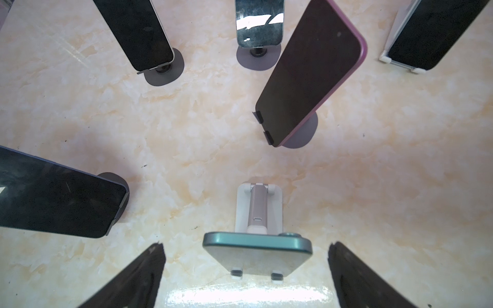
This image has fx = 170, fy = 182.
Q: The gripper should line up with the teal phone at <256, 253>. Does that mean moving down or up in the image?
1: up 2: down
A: 2
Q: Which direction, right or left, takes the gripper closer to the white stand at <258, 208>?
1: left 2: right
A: 2
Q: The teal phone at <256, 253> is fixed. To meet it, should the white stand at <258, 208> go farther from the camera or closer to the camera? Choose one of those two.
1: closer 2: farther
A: 1
